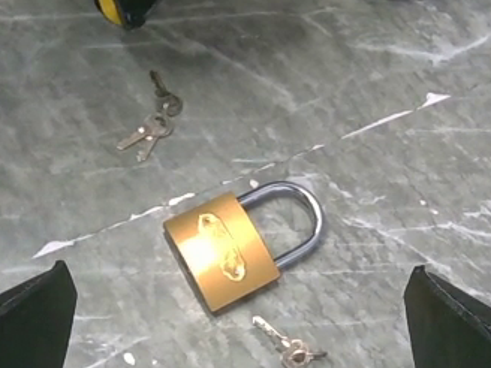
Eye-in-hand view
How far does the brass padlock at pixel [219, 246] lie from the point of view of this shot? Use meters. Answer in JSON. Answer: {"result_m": 0.374}
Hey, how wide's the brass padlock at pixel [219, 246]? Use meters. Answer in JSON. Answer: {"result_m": 0.064}
